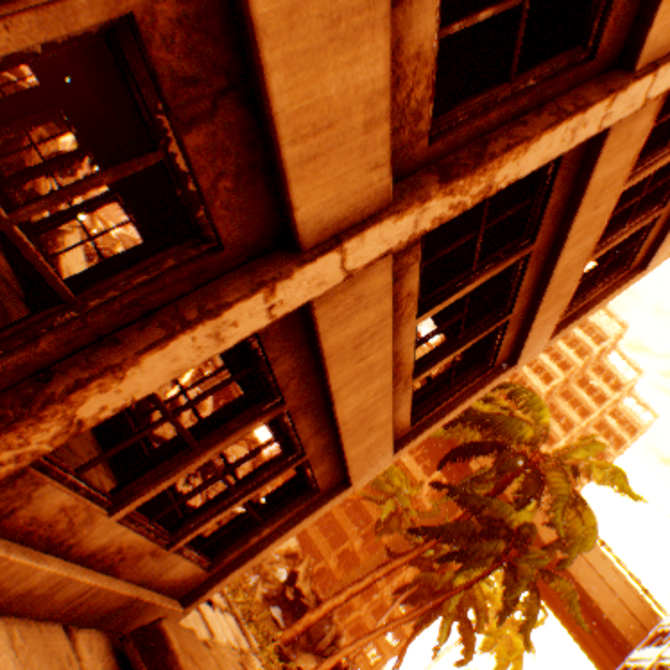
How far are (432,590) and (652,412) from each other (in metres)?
52.4

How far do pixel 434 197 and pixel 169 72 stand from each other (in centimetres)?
189

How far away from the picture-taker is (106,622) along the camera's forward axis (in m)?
6.06

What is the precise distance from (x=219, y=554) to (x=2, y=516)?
368 centimetres

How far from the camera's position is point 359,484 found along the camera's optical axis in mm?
7942

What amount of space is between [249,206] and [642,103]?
349 centimetres

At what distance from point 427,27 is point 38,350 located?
2.56 meters

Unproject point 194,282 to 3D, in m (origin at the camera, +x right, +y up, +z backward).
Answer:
(-0.76, 0.31, -3.34)

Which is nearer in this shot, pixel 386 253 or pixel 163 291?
pixel 163 291

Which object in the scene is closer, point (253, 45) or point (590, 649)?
point (253, 45)

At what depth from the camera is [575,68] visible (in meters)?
3.88

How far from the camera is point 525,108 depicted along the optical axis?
388 cm

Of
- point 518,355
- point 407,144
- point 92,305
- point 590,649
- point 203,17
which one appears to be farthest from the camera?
point 590,649

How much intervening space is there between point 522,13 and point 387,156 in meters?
1.24

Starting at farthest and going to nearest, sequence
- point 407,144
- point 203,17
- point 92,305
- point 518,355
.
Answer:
point 518,355 → point 407,144 → point 92,305 → point 203,17

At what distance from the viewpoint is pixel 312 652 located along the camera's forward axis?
22.1m

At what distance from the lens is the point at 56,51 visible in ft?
7.11

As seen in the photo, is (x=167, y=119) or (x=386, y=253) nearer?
(x=167, y=119)

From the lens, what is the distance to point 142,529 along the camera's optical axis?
544 centimetres

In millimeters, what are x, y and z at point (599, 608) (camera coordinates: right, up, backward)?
(18469, -18901, -38537)

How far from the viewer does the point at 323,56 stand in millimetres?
2510

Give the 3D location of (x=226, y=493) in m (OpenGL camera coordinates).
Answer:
(-1.05, -1.59, -6.13)

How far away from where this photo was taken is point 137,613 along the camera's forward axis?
6391 mm
